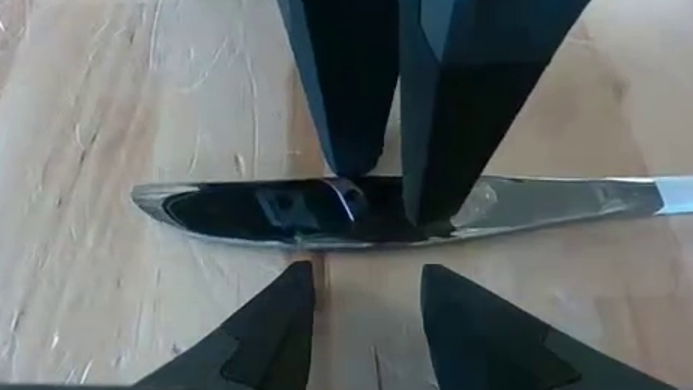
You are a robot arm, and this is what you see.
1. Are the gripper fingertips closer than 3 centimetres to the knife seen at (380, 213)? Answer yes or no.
yes
